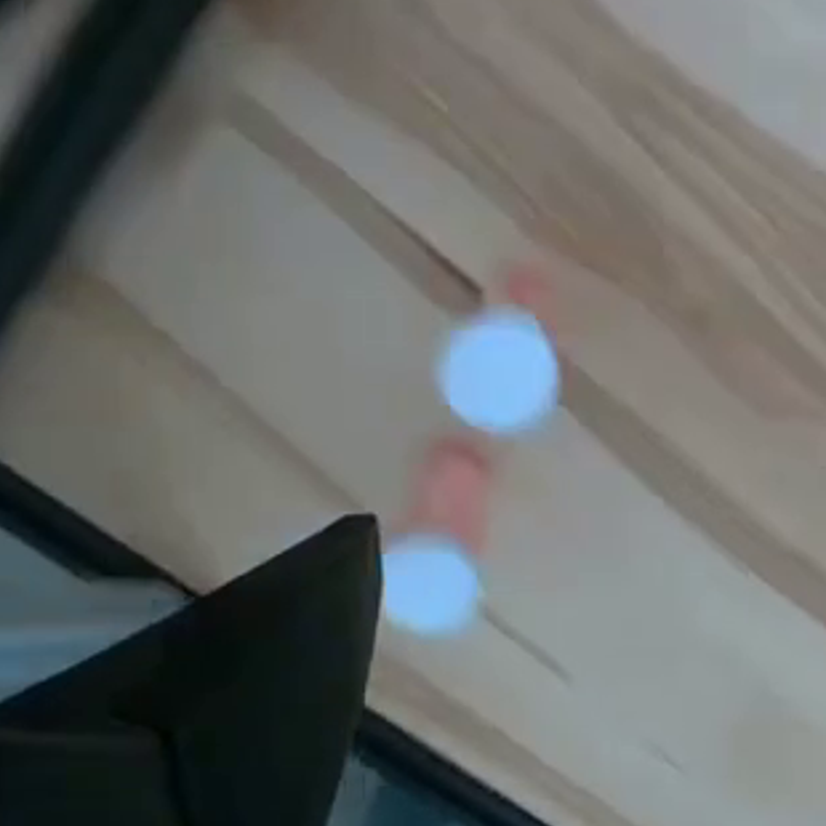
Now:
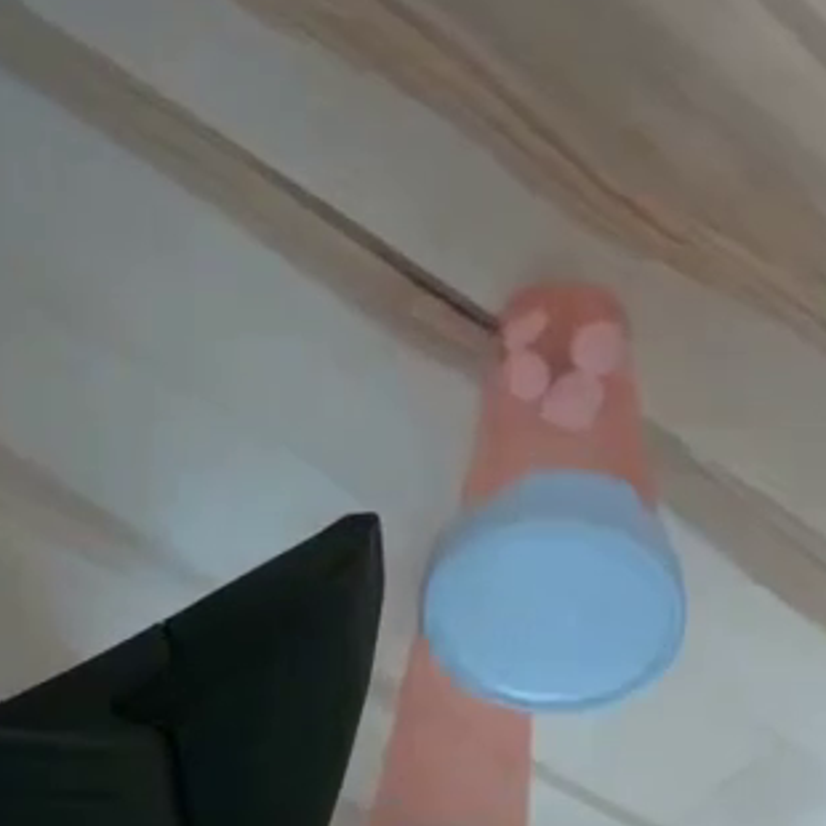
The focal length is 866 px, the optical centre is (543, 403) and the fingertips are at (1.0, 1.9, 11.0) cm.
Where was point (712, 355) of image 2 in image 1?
[600, 315]
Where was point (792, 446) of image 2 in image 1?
[645, 376]
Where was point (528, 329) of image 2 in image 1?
[498, 292]
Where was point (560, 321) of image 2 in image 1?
[517, 285]
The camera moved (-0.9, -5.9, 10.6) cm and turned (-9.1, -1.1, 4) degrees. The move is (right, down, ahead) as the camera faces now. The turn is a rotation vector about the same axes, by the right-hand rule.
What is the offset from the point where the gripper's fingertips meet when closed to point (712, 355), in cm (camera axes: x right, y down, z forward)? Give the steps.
In image 1: (600, 315)
Lens distortion: small
Without the rotation = (600, 315) rotated by (9.1, 1.1, -4) degrees = (607, 168)
Parallax in y = 168 − 355 = -187 px
Pixels from centre = 168 − 403 = -235 px
Depth = (focal length × move down − pixels from centre × move ahead) ÷ parallax = (866 × (-5.9) − (-235) × 10.6) ÷ (-187) = (-5109.4 − (-2491)) ÷ (-187) = -2618.4 ÷ (-187) = 14.0 cm
Right of the camera = (x − centre x) × depth ÷ focal length = (712 − 543) × 14.0 ÷ 866 = 2.7 cm
Down from the camera = (y − centre y) × depth ÷ focal length = (355 − 403) × 14.0 ÷ 866 = -0.8 cm
From the fingertips = (right, down, depth) − fingertips = (2.7, -0.8, 14.0) − (1.0, 1.9, 11.0) = (1.7, -2.7, 3.0) cm
Between the fingers? no
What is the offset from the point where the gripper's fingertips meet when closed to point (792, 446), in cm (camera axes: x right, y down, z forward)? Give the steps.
In image 1: (645, 376)
Lens distortion: small
Without the rotation = (645, 376) rotated by (9.1, 1.1, -4) degrees = (657, 228)
Parallax in y = 228 − 446 = -218 px
Pixels from centre = 228 − 403 = -175 px
Depth = (focal length × move down − pixels from centre × move ahead) ÷ parallax = (866 × (-5.9) − (-175) × 10.6) ÷ (-218) = (-5109.4 − (-1855)) ÷ (-218) = -3254.4 ÷ (-218) = 14.9 cm
Right of the camera = (x − centre x) × depth ÷ focal length = (792 − 543) × 14.9 ÷ 866 = 4.3 cm
Down from the camera = (y − centre y) × depth ÷ focal length = (446 − 403) × 14.9 ÷ 866 = 0.7 cm
From the fingertips = (right, down, depth) − fingertips = (4.3, 0.7, 14.9) − (1.0, 1.9, 11.0) = (3.3, -1.2, 3.9) cm
Between the fingers? no
